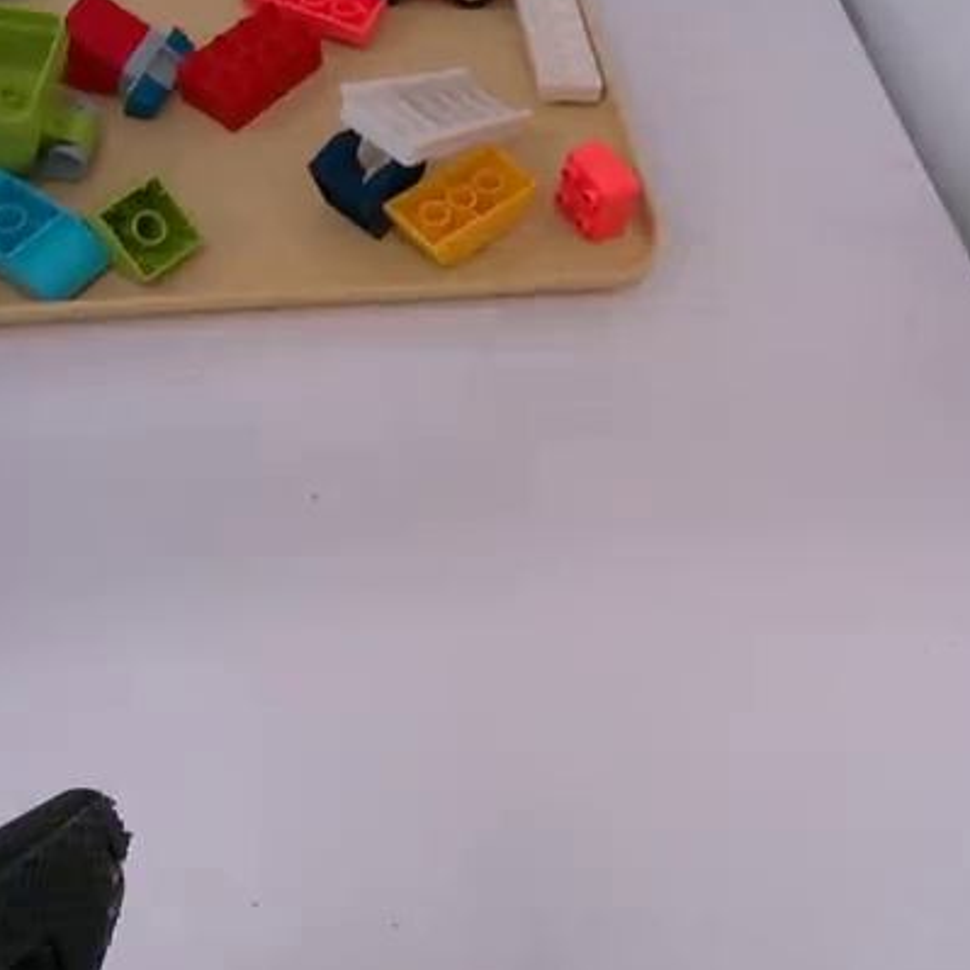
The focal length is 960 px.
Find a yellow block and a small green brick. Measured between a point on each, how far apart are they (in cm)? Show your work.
Yellow block: at (467, 200), depth ≈ 42.8 cm
Small green brick: at (144, 229), depth ≈ 39.3 cm
Difference in the image plane ≈ 13.2 cm
Depth difference = 42.8 - 39.3 = 3.5 cm
Distance = sqrt(difference in the image plane^2 + depth difference^2) = sqrt(13.2^2 + 3.5^2) = 13.7 cm
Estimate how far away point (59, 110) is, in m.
0.400
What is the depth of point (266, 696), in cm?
33.1
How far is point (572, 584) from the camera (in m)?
0.374
